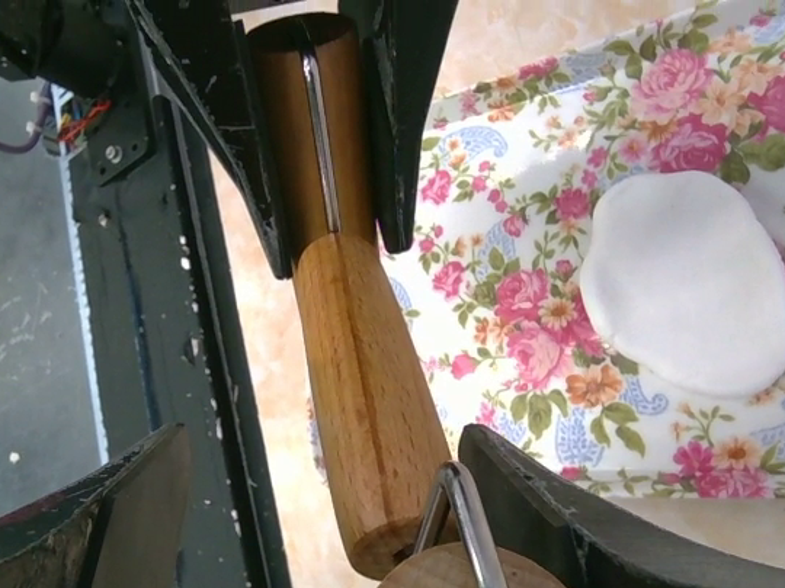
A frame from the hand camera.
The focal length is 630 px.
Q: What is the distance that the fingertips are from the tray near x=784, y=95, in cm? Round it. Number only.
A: 26
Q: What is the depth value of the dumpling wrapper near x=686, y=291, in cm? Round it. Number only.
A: 27
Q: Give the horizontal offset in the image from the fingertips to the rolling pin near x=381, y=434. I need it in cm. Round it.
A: 1 to the right
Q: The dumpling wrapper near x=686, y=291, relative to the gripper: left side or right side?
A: right
